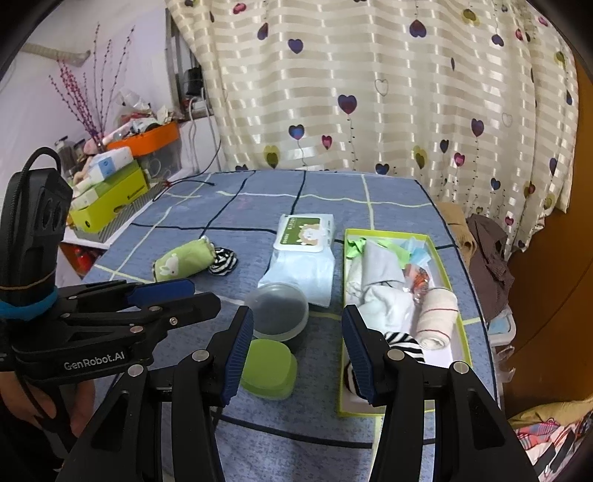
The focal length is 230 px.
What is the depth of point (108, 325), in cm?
8.5
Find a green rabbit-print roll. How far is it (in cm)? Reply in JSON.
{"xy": [184, 260], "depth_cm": 33.5}
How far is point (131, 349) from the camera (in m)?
0.076
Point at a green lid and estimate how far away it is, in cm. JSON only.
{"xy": [269, 369], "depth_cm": 18.2}
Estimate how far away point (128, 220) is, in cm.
54.3
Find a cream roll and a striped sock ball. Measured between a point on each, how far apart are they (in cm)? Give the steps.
Cream roll: at (435, 319), depth ≈ 21.6 cm
Striped sock ball: at (223, 261), depth ≈ 33.8 cm
Difference across the image ≈ 27.6 cm
Depth difference = 33.8 − 21.6 = 12.2 cm
Straight-line distance = √(difference across the image² + depth difference²) = √(27.6² + 12.2²) = 30.2 cm
